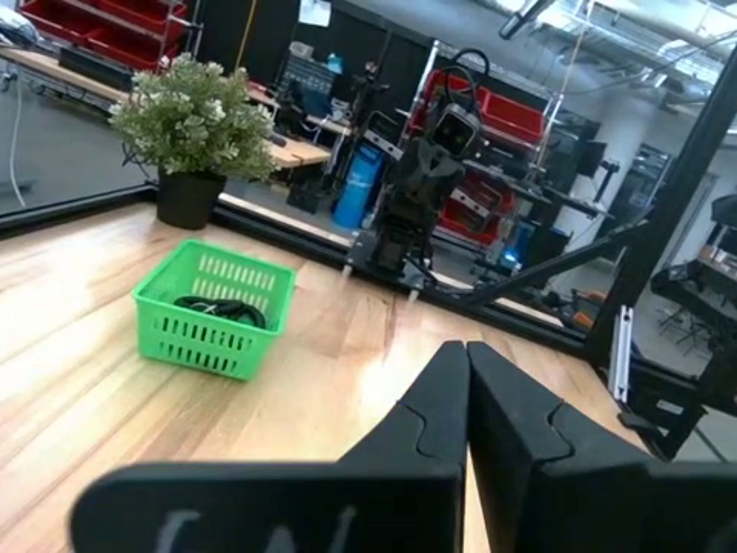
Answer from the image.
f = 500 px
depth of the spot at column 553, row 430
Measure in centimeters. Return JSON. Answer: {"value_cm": 6.4}
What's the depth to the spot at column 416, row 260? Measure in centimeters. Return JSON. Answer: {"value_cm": 81.6}
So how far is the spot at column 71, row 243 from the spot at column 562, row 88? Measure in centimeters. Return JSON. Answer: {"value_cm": 502.5}
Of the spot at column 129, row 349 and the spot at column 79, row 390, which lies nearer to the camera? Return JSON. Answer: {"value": "spot at column 79, row 390"}
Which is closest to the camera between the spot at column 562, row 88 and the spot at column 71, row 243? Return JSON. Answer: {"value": "spot at column 71, row 243"}
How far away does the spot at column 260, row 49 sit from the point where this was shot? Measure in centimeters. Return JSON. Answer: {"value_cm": 503.6}
